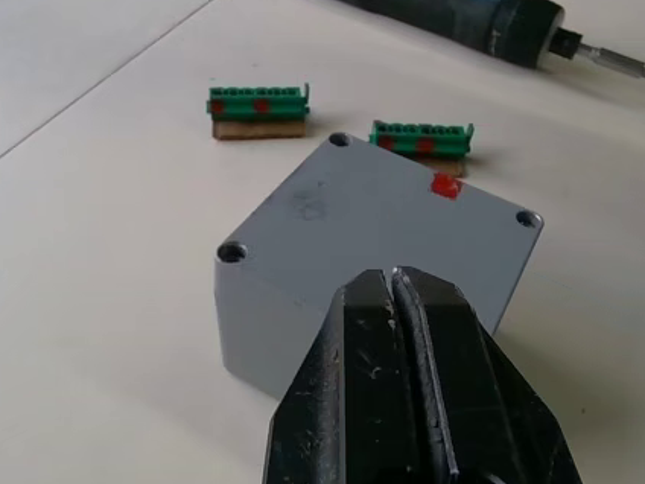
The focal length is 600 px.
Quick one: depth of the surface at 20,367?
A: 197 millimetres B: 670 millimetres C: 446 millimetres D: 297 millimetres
A
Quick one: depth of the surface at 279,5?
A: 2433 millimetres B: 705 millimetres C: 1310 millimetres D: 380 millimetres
D
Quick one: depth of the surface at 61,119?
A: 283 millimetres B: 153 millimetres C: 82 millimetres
A
